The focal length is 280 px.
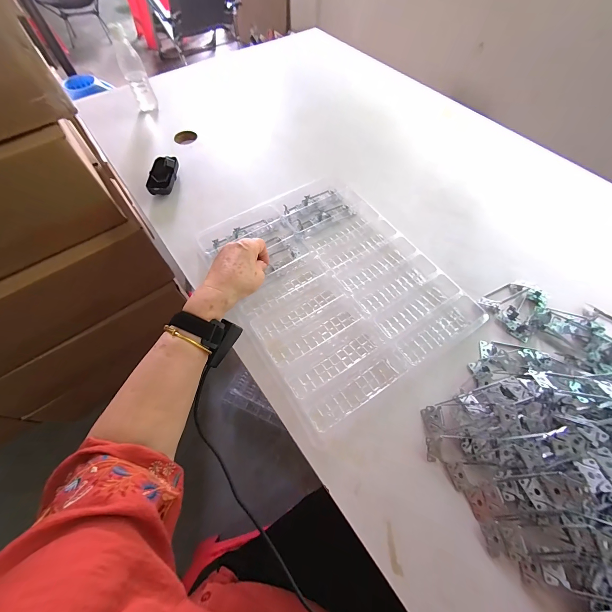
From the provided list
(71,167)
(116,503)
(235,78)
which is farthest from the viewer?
(235,78)

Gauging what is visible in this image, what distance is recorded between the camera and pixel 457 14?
1215 mm

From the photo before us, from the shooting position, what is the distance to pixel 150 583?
22.0 centimetres

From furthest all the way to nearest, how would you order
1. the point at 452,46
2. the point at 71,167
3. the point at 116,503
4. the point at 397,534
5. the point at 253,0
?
the point at 253,0 > the point at 452,46 > the point at 71,167 > the point at 397,534 > the point at 116,503

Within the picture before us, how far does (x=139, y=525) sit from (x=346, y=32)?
7.884 feet

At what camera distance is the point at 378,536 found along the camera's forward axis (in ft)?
1.111

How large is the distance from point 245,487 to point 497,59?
75.85 inches

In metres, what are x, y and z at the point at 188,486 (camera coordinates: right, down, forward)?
(-0.396, 0.611, 0.943)

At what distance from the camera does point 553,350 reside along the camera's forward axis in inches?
17.72

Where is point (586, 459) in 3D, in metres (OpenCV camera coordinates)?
(0.332, 0.182, 0.331)

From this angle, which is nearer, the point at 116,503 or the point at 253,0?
the point at 116,503

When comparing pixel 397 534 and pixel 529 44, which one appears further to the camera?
pixel 529 44

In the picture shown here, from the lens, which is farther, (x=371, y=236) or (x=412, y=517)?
(x=371, y=236)

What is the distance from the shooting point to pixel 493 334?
466 millimetres

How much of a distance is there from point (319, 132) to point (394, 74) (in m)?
0.338

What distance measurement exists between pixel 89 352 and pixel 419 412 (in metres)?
1.129

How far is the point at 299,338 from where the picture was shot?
457 millimetres

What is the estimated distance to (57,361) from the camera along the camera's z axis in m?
0.952

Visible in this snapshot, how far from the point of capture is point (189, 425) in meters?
1.009

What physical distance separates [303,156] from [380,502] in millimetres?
758

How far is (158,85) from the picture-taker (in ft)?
2.608

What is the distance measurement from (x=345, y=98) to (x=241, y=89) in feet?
1.023

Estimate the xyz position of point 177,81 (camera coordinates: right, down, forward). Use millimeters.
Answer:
(-371, -648, 806)
